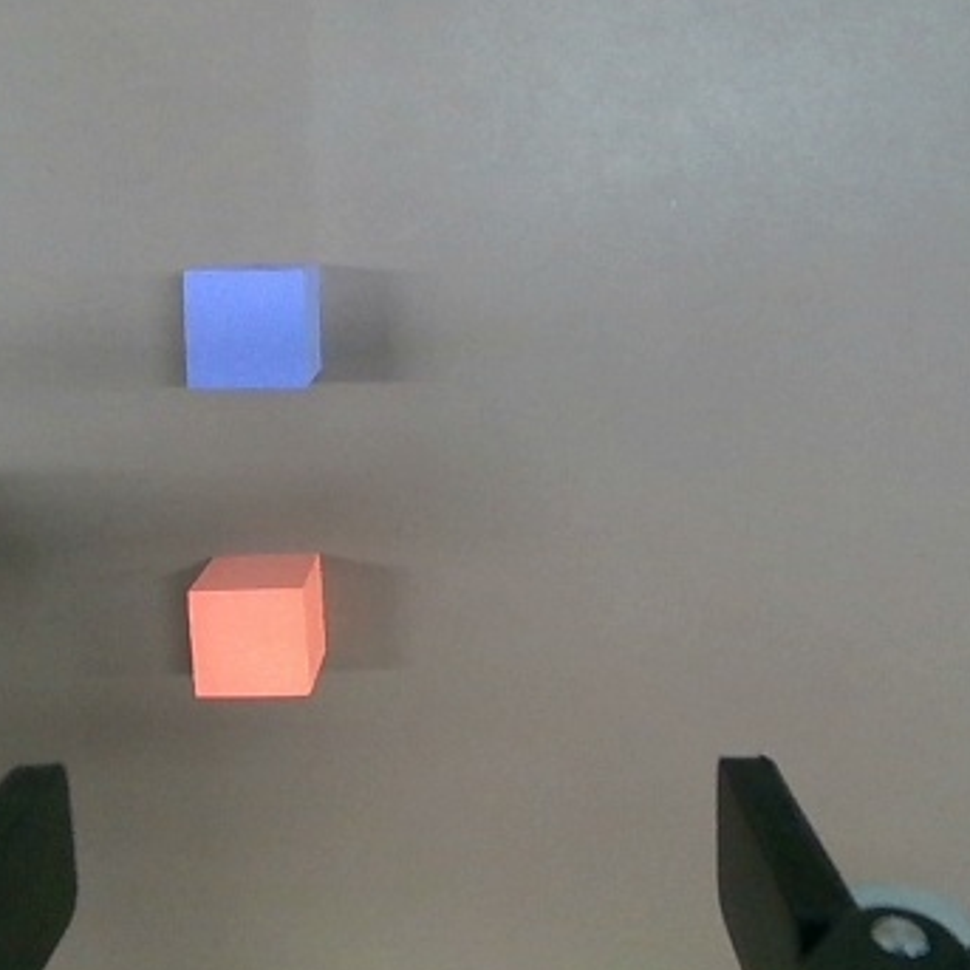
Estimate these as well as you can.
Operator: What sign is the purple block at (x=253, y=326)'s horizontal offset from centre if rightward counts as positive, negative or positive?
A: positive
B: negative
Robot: B
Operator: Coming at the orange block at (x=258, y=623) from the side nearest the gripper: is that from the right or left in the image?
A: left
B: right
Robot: B
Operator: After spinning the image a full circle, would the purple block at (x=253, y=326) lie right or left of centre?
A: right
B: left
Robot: B
